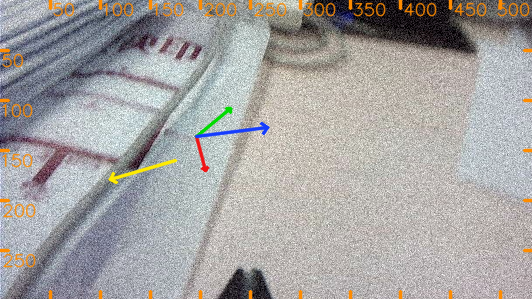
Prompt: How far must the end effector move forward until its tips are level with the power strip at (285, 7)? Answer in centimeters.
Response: 41.8

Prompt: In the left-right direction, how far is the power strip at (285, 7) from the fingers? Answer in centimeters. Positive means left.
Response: -0.3

